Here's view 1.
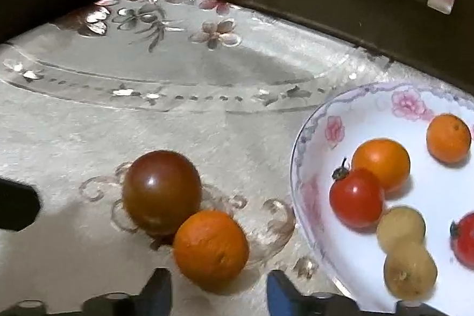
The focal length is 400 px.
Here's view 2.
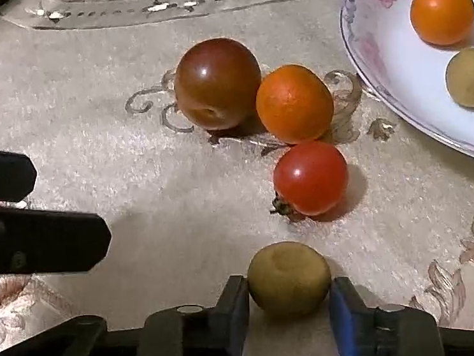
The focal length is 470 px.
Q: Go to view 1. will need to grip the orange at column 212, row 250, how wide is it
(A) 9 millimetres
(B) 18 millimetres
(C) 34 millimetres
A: C
